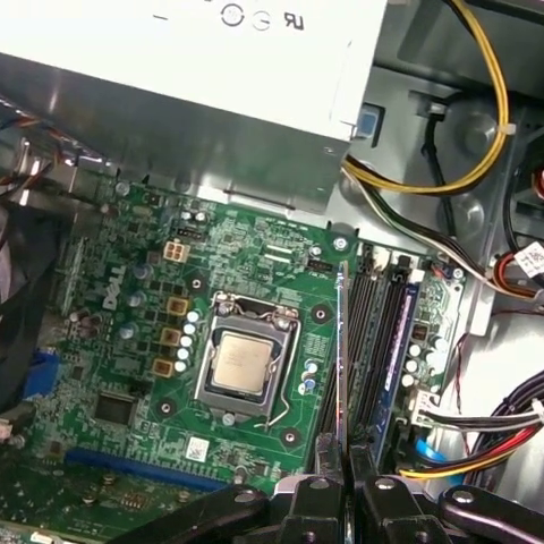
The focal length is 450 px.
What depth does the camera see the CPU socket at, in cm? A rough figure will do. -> approximately 26 centimetres
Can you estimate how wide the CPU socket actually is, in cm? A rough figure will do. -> approximately 5 centimetres
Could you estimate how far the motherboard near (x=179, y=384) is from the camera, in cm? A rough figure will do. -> approximately 26 centimetres
